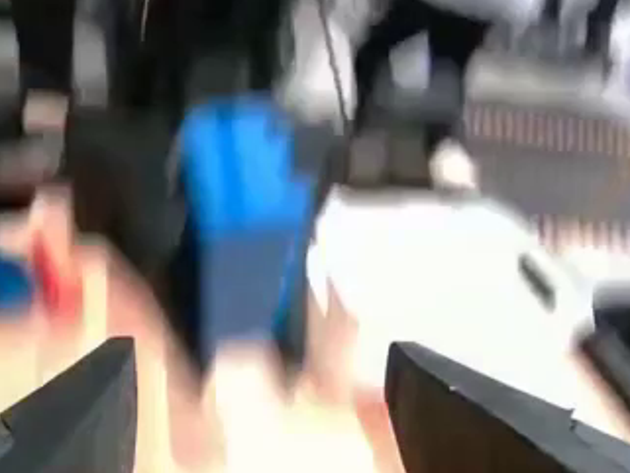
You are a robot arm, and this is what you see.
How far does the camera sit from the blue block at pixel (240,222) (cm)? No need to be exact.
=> Estimated at 13cm.
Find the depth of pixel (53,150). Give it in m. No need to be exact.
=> About 0.20m.
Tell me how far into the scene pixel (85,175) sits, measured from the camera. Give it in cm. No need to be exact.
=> Approximately 19cm.
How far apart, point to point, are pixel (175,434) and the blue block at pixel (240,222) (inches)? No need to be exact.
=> About 12in apart.
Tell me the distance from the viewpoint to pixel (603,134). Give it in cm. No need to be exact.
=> Roughly 409cm.
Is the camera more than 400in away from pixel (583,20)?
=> no
